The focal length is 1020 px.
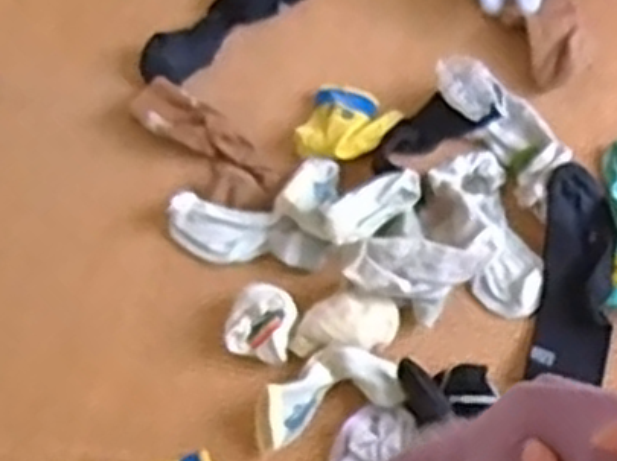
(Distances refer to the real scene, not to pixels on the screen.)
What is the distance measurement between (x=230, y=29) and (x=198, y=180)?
160 mm

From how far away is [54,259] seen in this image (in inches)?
37.25

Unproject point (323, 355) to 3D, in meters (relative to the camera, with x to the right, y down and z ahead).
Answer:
(0.013, 0.104, 0.845)

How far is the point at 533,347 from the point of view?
2.742 ft

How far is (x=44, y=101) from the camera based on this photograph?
3.281 ft

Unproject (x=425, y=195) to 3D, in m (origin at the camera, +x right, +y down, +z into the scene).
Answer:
(0.103, -0.030, 0.889)

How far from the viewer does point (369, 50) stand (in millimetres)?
973

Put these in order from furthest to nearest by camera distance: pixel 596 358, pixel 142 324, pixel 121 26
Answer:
pixel 121 26, pixel 142 324, pixel 596 358

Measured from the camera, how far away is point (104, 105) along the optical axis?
38.31 inches

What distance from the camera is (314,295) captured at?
89.4 cm

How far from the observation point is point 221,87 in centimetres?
98.1

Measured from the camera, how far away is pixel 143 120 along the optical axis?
0.945 m

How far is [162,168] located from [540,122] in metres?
0.343

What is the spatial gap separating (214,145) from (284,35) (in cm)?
13.6

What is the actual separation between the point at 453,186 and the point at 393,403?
0.203 m

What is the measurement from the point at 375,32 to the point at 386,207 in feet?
0.684

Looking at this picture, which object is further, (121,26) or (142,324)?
(121,26)

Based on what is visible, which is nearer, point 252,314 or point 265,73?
point 252,314

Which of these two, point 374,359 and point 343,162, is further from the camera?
point 343,162

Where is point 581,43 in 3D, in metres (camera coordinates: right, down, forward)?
(0.242, -0.167, 0.903)

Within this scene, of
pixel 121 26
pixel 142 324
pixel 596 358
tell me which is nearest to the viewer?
pixel 596 358

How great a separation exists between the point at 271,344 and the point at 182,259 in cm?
12.4

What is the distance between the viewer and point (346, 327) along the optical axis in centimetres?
84.2
